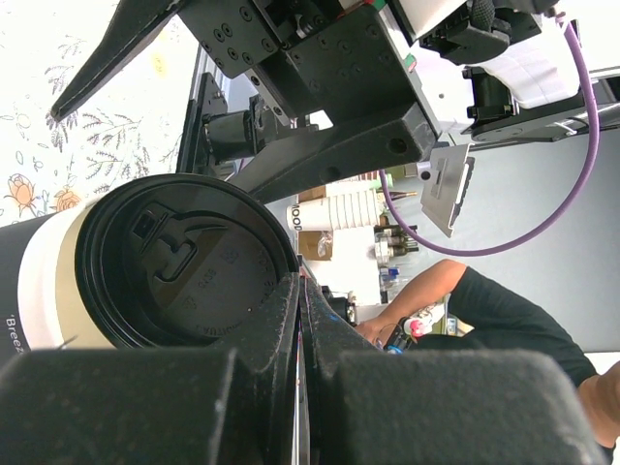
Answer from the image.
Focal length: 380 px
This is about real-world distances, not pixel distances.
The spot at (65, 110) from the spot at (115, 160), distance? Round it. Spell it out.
nineteen centimetres
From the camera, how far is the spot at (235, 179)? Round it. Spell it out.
twenty centimetres
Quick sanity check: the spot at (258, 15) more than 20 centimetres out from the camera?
no
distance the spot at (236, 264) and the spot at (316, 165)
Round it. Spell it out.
six centimetres
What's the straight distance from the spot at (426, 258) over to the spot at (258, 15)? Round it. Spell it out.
two hundred seventy-four centimetres
